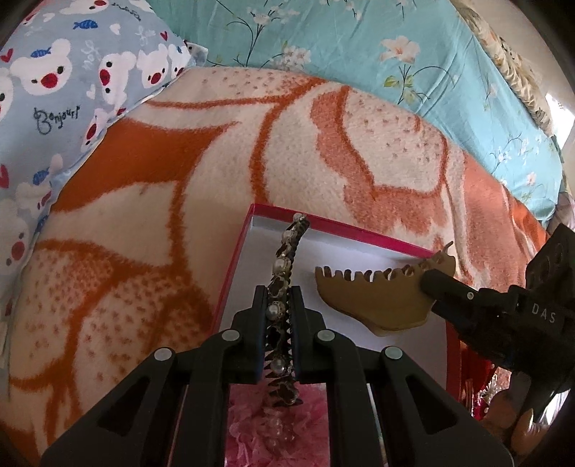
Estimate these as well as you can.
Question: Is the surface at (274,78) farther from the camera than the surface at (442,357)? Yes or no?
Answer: Yes

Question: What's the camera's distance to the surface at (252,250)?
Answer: Maybe 17 cm.

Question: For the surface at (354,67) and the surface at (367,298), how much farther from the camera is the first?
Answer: Approximately 12 cm.

